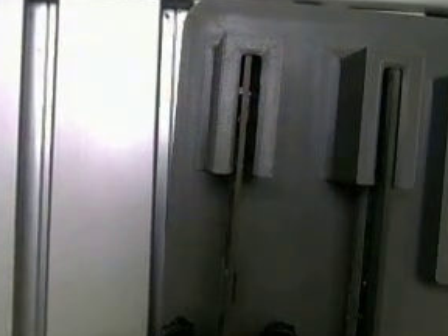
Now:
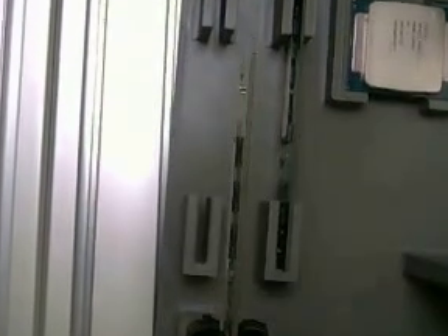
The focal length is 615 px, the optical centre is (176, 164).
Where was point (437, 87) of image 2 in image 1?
out of view
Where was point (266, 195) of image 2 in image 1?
out of view
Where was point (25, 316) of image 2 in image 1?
out of view
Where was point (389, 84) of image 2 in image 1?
out of view
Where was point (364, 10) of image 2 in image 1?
out of view
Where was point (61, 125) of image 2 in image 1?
out of view
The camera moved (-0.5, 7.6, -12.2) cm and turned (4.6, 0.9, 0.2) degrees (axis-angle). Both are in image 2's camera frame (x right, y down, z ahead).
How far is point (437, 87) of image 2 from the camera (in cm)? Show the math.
Match in image 1: out of view, so can't triangulate
Depth by eye: about 28.6 cm
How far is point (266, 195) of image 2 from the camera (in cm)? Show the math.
Match in image 1: out of view, so can't triangulate
Depth by eye: about 29.0 cm
